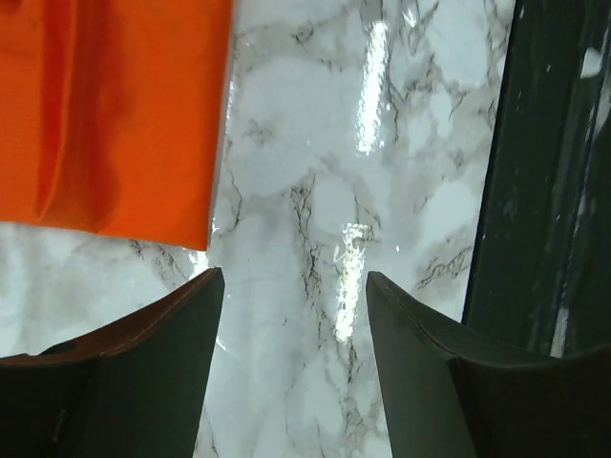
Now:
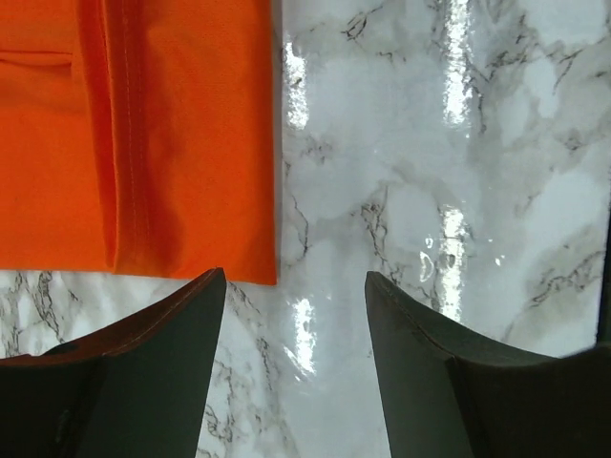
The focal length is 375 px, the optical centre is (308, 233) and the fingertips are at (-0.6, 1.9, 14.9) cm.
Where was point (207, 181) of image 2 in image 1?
[153, 146]
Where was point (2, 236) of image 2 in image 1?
out of view
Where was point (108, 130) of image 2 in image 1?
[60, 74]
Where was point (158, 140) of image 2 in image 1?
[108, 96]
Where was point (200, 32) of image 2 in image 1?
[166, 3]
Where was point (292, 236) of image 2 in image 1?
[226, 208]
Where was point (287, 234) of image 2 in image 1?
[221, 206]
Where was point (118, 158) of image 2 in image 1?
[68, 104]
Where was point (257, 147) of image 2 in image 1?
[206, 120]
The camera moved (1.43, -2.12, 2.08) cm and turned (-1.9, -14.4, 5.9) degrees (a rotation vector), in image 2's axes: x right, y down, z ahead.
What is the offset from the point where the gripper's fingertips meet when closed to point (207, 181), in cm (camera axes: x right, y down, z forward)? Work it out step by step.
Same point in image 1: (153, 146)
Lens distortion: small
With the camera's turn undone = (153, 146) rotated by (1.9, 14.4, -5.9) degrees = (246, 150)
Parallax in x = 246 - 207 = 39 px
Pixels from centre = 246 - 308 = -62 px
Depth = (focal length * move right - pixels from centre * move ahead) / parallax = (375 * 1.43 - (-62) * 2.08) / 39 = (536.25 - (-128.96)) / 39 = 665.21 / 39 = 17.1 cm
Right of the camera = (x - centre x) * depth / focal length = (207 - 308) * 17.1 / 375 = -4.6 cm
Down from the camera = (y - centre y) * depth / focal length = (181 - 233) * 17.1 / 375 = -2.4 cm
From the fingertips = (right, down, depth) - fingertips = (-4.6, -2.4, 17.1) - (-0.6, 1.9, 14.9) = (-4.0, -4.3, 2.2) cm
Between the fingers? no
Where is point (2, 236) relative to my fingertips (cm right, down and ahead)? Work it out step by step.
Same point in image 1: out of view, so can't triangulate
Depth by eye ~ 21.3 cm
Right of the camera ~ -17.6 cm
Down from the camera ~ 0.2 cm
From the fingertips = (right, down, depth) - fingertips = (-17.6, 0.2, 21.3) - (-0.6, 1.9, 14.9) = (-17.0, -1.7, 6.4) cm
Between the fingers? no
